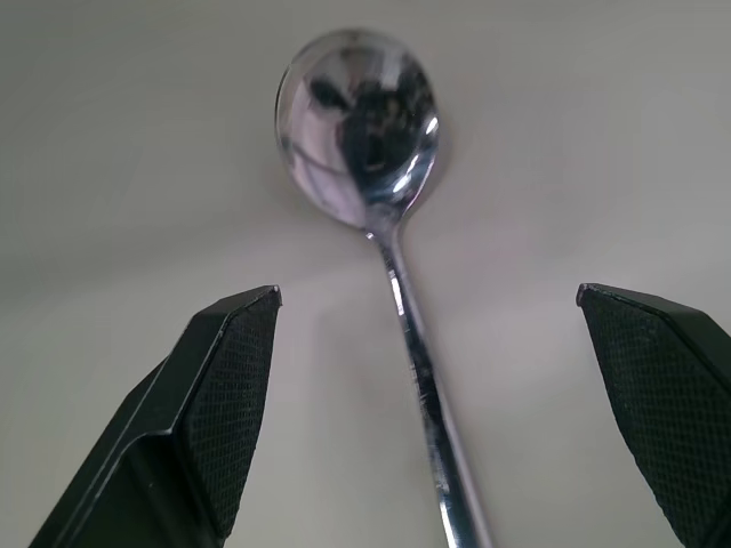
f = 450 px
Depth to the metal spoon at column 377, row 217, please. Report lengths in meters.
Depth: 0.124 meters.
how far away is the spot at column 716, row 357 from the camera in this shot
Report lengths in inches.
About 2.5 inches.
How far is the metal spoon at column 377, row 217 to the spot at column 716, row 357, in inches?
Estimated: 3.2 inches.
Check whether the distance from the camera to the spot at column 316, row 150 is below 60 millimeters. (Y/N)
N
